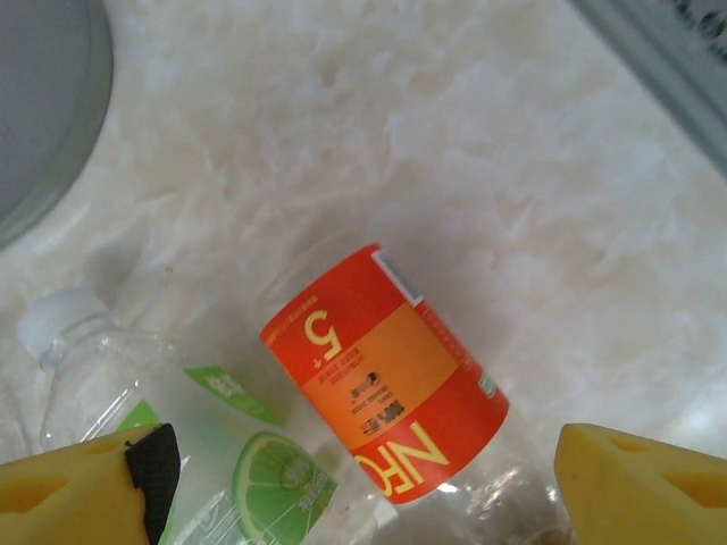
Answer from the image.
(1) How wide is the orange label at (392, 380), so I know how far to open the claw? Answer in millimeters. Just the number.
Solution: 52
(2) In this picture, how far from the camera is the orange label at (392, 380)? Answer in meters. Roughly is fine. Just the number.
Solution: 0.14
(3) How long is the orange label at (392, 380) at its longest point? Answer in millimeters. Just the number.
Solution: 74
